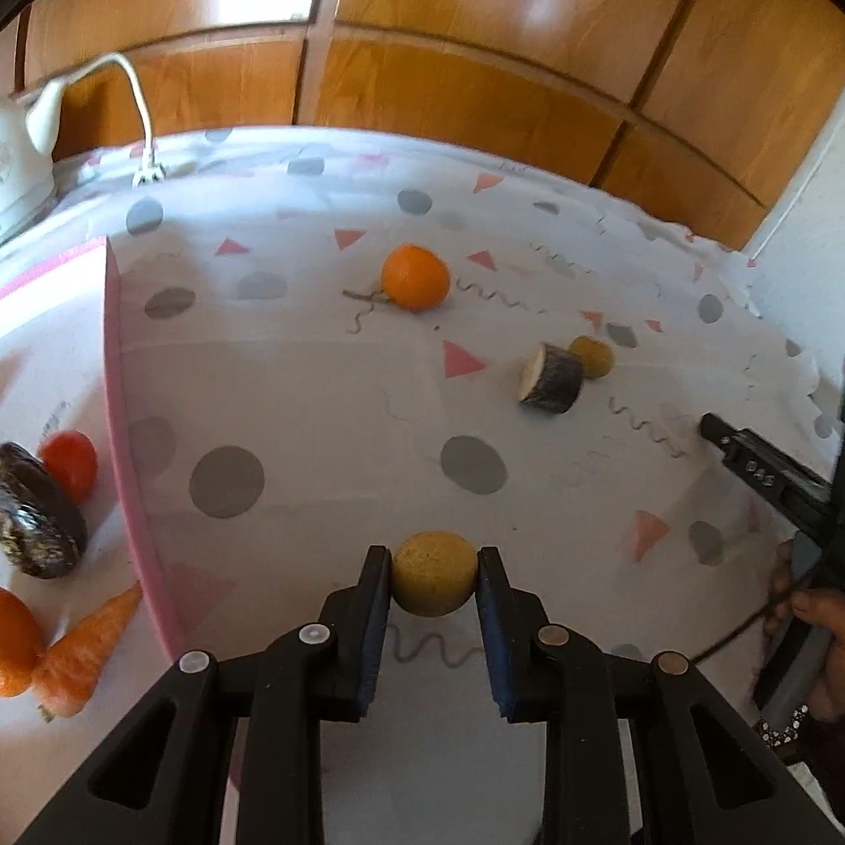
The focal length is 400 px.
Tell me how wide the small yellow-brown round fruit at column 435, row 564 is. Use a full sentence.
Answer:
The width of the small yellow-brown round fruit at column 435, row 564 is 2.3 cm.
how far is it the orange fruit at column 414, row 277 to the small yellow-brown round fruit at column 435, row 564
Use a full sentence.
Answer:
From the orange fruit at column 414, row 277 to the small yellow-brown round fruit at column 435, row 564 it is 15.4 cm.
